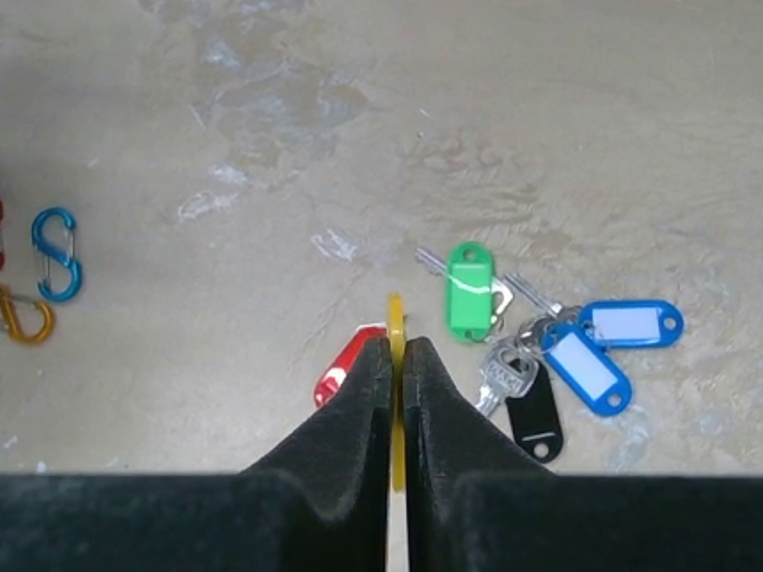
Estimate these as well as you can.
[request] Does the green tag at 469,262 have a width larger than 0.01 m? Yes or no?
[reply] Yes.
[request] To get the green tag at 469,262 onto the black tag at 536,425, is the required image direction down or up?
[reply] down
